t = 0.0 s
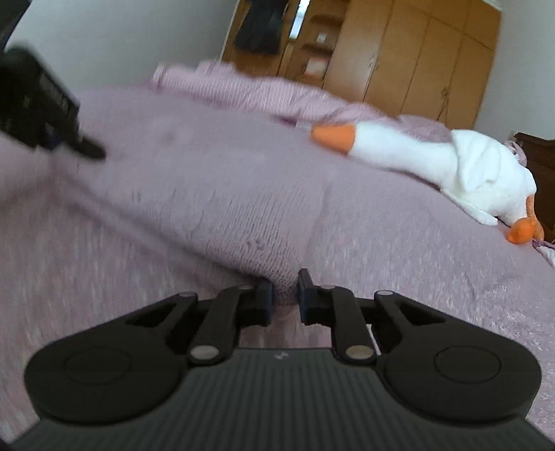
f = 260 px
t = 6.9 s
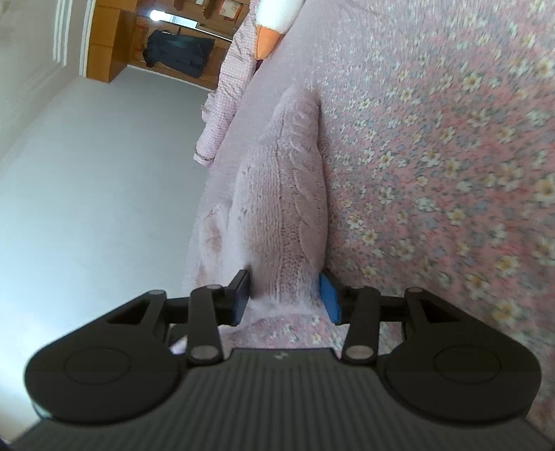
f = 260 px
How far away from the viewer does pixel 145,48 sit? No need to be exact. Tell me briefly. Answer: 253 centimeters, roughly.
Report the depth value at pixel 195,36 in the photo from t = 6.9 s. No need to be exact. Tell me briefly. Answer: Maybe 251 centimeters.
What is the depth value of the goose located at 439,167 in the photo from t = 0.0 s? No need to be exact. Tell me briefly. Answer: About 68 centimeters from the camera.
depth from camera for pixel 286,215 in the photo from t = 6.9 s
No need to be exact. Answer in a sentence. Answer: It's about 15 centimeters away.
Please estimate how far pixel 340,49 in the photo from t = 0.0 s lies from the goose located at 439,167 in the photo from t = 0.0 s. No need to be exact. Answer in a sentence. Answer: It's about 213 centimeters.
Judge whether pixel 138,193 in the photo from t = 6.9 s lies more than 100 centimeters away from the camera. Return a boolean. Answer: true
